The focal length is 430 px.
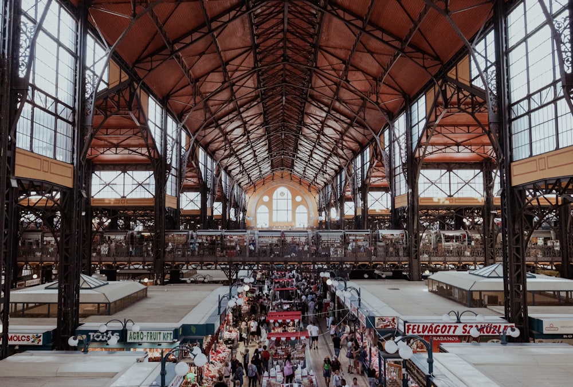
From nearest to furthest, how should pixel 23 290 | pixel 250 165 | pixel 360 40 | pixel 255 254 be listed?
pixel 23 290
pixel 360 40
pixel 255 254
pixel 250 165

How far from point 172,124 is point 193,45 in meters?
9.24

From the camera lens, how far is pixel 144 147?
33781 mm

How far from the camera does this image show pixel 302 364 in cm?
1634

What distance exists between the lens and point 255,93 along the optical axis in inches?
1524

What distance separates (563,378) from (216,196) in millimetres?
55849

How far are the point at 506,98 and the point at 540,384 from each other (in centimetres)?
1251

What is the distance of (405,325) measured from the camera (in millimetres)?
15039

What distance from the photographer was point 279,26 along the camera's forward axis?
28.5 meters

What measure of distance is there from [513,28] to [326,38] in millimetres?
12471

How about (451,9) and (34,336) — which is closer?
(34,336)

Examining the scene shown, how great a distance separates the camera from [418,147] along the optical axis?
28.5 m

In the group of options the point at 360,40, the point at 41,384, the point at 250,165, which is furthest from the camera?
the point at 250,165

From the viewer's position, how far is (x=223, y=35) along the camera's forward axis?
86.4 feet

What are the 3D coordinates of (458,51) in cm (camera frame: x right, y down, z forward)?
(916, -756, 2292)

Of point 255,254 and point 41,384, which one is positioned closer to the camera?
point 41,384

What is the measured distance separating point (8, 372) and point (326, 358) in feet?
33.3

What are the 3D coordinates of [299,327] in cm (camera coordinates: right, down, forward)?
(68, 672, 2159)

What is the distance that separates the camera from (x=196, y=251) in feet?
103

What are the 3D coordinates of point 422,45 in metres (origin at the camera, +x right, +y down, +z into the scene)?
(7.71, -8.38, 24.33)

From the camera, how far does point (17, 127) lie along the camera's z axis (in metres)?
14.3

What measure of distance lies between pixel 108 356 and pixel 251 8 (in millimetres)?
19308

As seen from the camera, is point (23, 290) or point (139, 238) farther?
point (139, 238)
